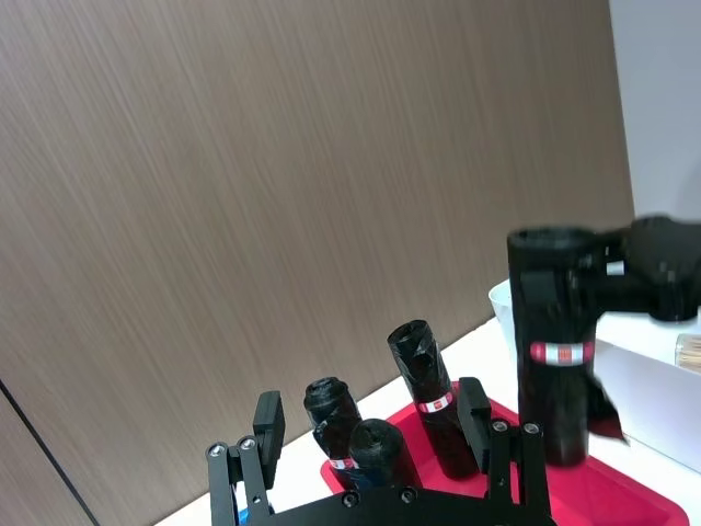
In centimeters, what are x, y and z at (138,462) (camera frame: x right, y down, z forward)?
(-24.8, 23.8, 49.5)

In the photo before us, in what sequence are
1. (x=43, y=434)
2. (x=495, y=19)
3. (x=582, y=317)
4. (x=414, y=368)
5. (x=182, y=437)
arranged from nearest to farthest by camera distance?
(x=582, y=317), (x=414, y=368), (x=43, y=434), (x=182, y=437), (x=495, y=19)

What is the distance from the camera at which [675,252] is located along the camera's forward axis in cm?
21.1

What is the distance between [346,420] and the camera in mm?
367

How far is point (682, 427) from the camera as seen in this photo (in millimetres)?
362

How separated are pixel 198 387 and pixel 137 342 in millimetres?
90

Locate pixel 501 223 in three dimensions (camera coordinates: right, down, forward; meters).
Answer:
(0.239, -0.056, 0.694)

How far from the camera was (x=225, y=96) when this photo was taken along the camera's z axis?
489mm

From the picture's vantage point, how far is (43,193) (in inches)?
16.76

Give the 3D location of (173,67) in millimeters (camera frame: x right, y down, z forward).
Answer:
(-193, -205, 463)

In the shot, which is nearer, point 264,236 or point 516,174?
point 264,236

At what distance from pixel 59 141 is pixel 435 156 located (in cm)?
45.7

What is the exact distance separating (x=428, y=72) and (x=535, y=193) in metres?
0.28

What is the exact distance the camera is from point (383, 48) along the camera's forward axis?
0.57 m

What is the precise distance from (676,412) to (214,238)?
48.2 centimetres

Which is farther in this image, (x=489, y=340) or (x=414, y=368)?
(x=489, y=340)

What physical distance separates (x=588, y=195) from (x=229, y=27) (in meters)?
0.66

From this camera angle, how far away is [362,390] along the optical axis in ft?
2.03

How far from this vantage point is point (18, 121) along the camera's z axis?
411 millimetres

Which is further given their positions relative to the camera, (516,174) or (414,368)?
(516,174)

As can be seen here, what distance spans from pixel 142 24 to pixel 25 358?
1.196 feet

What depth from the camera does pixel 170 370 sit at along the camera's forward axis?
499 millimetres

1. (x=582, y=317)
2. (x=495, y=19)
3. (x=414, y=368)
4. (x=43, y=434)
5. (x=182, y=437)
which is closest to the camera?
(x=582, y=317)
